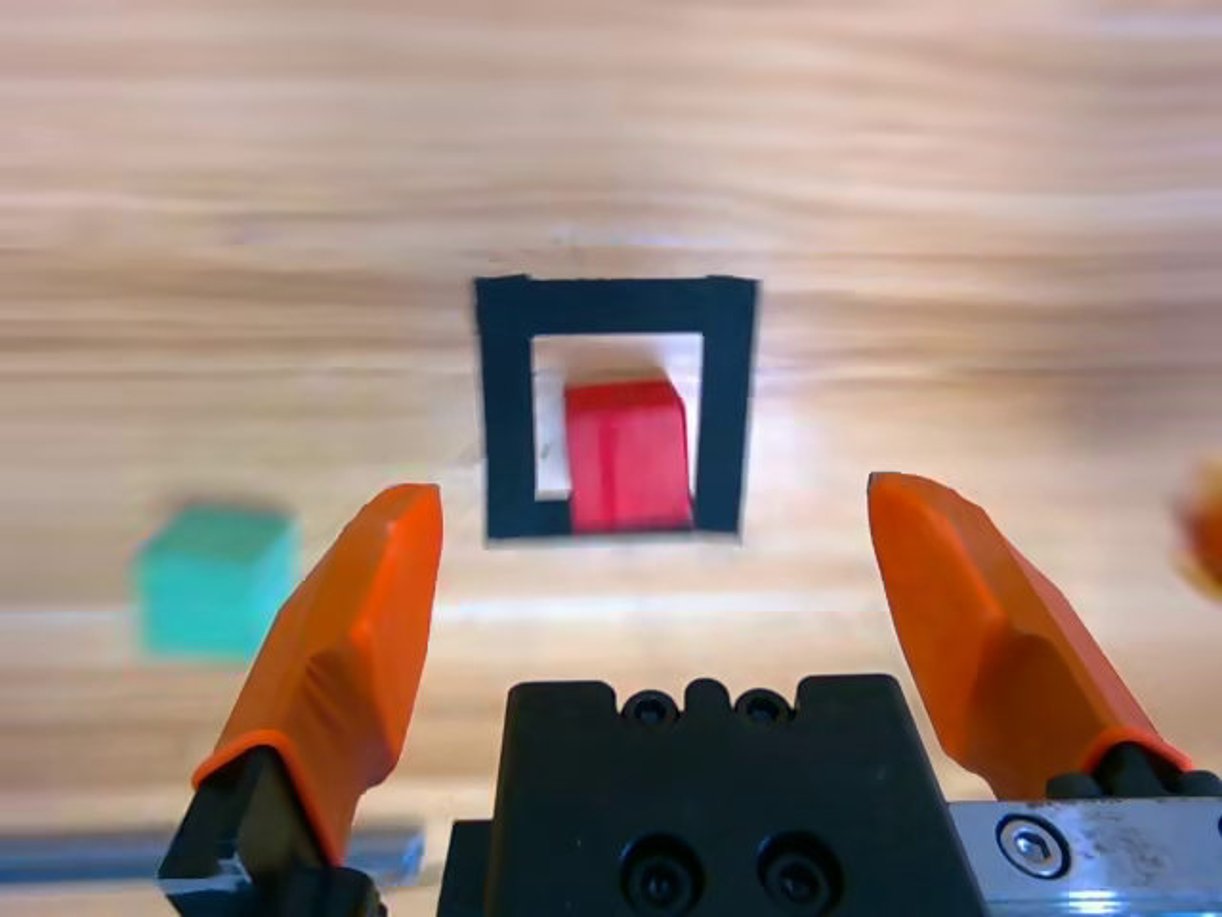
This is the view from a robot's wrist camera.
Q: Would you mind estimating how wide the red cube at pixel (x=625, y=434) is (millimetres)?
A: The red cube at pixel (x=625, y=434): about 42 millimetres.
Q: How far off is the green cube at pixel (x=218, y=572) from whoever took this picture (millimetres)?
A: The green cube at pixel (x=218, y=572) sits about 255 millimetres away.
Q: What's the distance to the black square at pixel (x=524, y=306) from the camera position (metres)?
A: 0.271 metres, roughly.
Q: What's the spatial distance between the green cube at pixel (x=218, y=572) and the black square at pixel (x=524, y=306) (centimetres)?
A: I'd say 14.0 centimetres.
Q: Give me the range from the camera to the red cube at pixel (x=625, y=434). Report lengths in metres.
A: About 0.267 metres from the camera.
